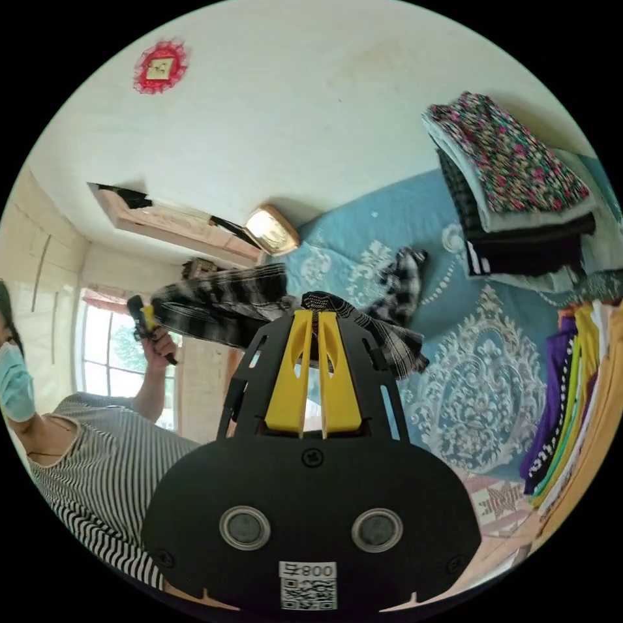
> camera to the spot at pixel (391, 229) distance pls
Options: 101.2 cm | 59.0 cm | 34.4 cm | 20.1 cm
59.0 cm
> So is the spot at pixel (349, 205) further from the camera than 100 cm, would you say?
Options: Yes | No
No
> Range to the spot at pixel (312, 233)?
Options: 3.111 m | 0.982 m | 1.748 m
0.982 m
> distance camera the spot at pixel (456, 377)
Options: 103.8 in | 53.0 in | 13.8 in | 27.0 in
13.8 in
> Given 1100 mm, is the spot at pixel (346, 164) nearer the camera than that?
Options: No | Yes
Yes
